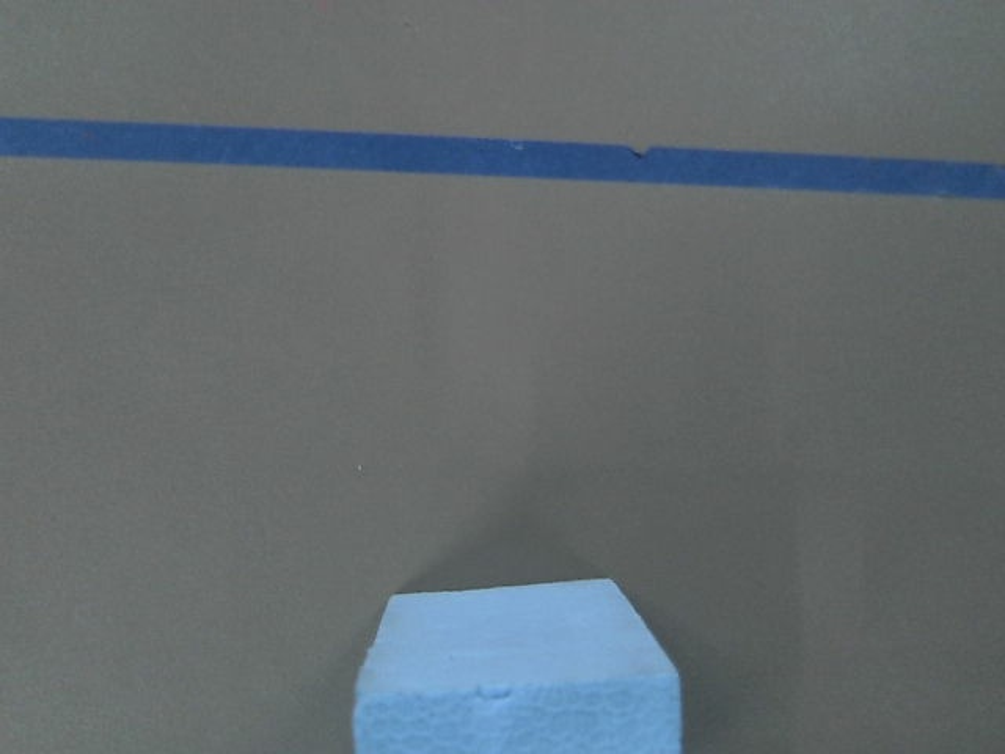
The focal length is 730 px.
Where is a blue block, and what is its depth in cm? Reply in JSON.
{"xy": [542, 668], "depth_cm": 13.4}
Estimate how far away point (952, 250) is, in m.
0.202
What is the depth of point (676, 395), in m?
0.197
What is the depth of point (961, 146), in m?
0.202
